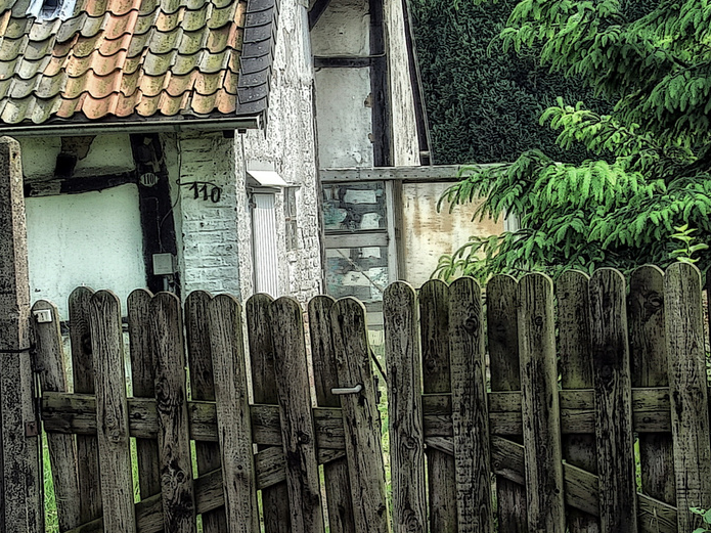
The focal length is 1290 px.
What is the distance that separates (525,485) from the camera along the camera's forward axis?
15.4 feet

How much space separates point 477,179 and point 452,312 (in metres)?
4.03

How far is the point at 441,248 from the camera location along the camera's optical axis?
13.8 metres

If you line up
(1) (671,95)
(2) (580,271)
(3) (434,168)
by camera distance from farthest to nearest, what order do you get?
(3) (434,168) > (1) (671,95) > (2) (580,271)

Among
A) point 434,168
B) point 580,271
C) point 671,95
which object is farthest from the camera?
point 434,168

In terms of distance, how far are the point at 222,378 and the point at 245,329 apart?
253mm

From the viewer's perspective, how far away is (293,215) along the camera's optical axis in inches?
470

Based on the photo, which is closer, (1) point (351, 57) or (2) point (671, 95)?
(2) point (671, 95)

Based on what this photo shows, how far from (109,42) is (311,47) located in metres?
5.58

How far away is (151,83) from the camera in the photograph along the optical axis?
837 centimetres

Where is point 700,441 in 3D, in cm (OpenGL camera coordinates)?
(117, -60, -454)

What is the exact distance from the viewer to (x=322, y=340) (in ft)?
15.9

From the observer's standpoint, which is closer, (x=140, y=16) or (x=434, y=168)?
(x=140, y=16)

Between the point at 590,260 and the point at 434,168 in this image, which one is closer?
the point at 590,260

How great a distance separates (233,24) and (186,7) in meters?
0.43

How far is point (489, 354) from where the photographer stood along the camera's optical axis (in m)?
4.75

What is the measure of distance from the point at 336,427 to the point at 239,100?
12.5 ft

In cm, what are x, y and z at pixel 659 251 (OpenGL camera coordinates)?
(174, 9, -763)

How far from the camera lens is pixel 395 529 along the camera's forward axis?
4.82 meters

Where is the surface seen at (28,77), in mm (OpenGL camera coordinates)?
(-2208, 1279, -8529)

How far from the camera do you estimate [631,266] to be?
25.8 ft

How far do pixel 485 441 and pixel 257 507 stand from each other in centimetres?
93

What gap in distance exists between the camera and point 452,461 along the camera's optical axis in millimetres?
4761
